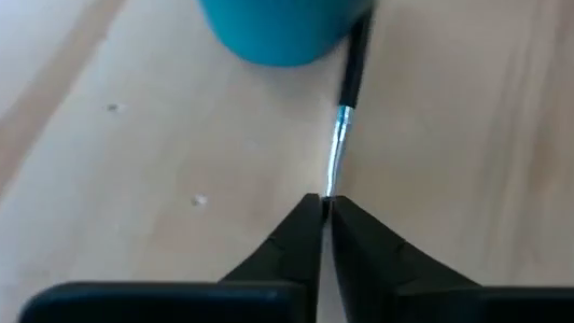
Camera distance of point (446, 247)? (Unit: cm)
11.0 cm

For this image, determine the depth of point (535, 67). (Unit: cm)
12.5 cm

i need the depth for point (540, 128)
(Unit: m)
0.121 m

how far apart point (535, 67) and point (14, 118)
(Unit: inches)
6.9 in

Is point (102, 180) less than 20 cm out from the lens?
Yes

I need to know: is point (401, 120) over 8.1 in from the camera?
No

